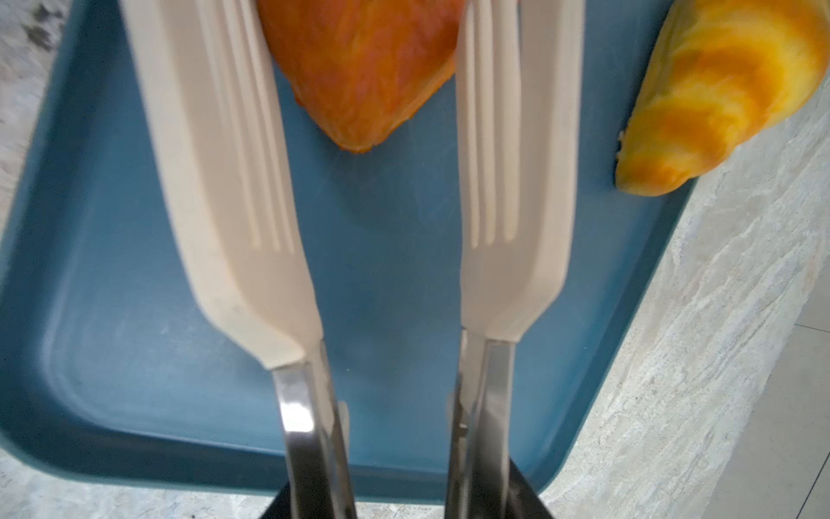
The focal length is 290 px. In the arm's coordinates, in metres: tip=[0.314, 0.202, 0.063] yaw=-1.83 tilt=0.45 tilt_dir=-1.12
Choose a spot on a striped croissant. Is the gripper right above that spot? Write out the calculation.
Striped croissant: at (739, 62)
Going straight down, the gripper lands at: (363, 379)
Gap right in the image ≈ 0.157 m
Gap up in the image ≈ 0.131 m
Image right, in the arm's axes = (cos(yaw), sin(yaw)) = (cos(-1.83), sin(-1.83)) = (-0.256, -0.967)
Image up, in the arm's axes = (-sin(yaw), cos(yaw)) = (0.967, -0.256)
Move = gap right × image right + gap up × image up = 0.157 × (-0.256, -0.967) + 0.131 × (0.967, -0.256) = (0.086, -0.185) m
Goal = tip + move = (0.314, 0.202) + (0.086, -0.185) = (0.400, 0.017) m
Distance to move = √(0.086² + (-0.185)²) = 0.204 m
Lined up (within 0.02 m)? 0.204 ≥ 0.02, so no
